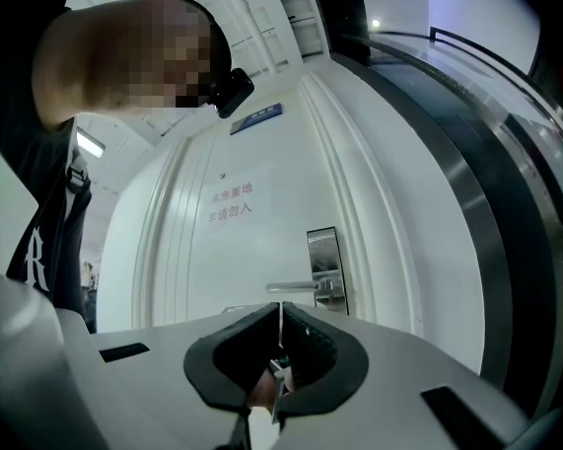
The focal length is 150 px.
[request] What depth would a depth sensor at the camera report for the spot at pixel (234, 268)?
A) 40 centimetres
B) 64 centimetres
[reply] A
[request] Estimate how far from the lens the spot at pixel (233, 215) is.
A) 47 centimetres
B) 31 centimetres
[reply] A
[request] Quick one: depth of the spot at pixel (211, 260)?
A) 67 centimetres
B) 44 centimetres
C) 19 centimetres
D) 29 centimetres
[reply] B
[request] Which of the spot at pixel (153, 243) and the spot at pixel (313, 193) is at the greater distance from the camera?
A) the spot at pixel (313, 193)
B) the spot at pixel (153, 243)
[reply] B
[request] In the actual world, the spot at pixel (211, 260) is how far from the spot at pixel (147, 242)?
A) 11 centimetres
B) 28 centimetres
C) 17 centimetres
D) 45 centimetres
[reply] D
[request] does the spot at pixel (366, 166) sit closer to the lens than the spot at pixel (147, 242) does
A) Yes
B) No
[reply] A
